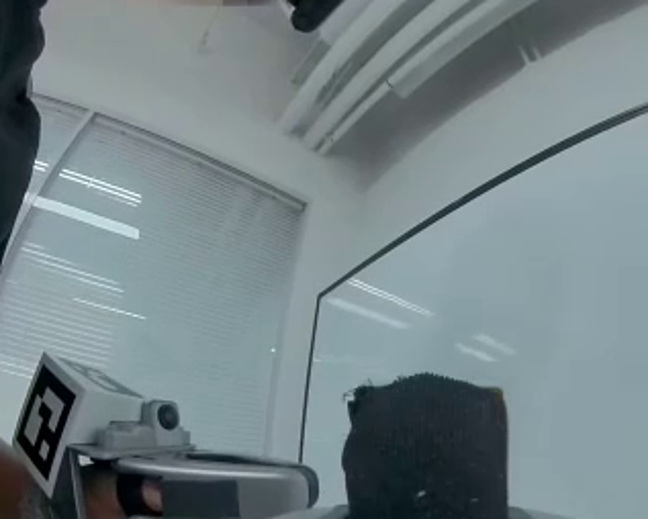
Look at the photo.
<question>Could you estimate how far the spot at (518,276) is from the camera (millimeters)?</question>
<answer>415</answer>
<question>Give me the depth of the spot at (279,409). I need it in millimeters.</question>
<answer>1221</answer>
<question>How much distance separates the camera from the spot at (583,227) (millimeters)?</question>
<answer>347</answer>
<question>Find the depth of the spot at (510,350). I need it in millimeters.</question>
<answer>373</answer>
